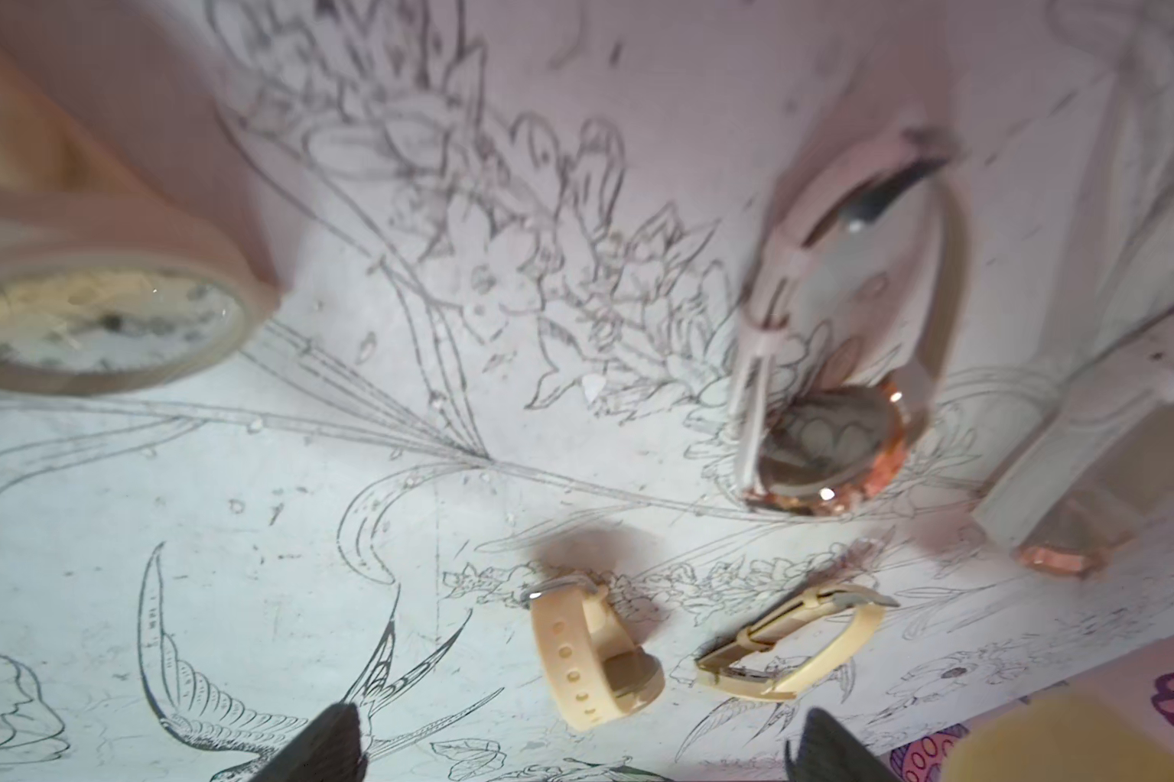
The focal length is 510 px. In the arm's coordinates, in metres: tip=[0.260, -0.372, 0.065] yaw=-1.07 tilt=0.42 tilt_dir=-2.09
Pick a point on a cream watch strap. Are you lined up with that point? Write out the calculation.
Cream watch strap: at (602, 676)
Where the gripper would land: (535, 507)
Error right in the picture ≈ 0.009 m
Error up in the picture ≈ -0.025 m
Picture right, in the arm's axes = (cos(yaw), sin(yaw)) = (cos(-1.07), sin(-1.07)) = (0.480, -0.877)
Picture up, in the arm's axes = (-sin(yaw), cos(yaw)) = (0.877, 0.480)
Move = error right * picture right + error up * picture up = 0.009 * (0.480, -0.877) + (-0.025) * (0.877, 0.480) = (-0.018, -0.020) m
Goal = tip + move = (0.260, -0.372) + (-0.018, -0.020) = (0.242, -0.392) m
Distance to move = sqrt((-0.018)^2 + (-0.020)^2) = 0.027 m
Lined up (within 0.02 m)? 0.027 >= 0.02, so no
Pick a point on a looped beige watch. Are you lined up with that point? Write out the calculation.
Looped beige watch: at (816, 602)
Where the gripper would land: (535, 507)
Error right in the picture ≈ 0.094 m
Error up in the picture ≈ -0.064 m
Picture right, in the arm's axes = (cos(yaw), sin(yaw)) = (cos(-1.07), sin(-1.07)) = (0.480, -0.877)
Picture up, in the arm's axes = (-sin(yaw), cos(yaw)) = (0.877, 0.480)
Move = error right * picture right + error up * picture up = 0.094 * (0.480, -0.877) + (-0.064) * (0.877, 0.480) = (-0.011, -0.113) m
Goal = tip + move = (0.260, -0.372) + (-0.011, -0.113) = (0.249, -0.485) m
Distance to move = sqrt((-0.011)^2 + (-0.113)^2) = 0.114 m
Lined up (within 0.02 m)? 0.114 >= 0.02, so no
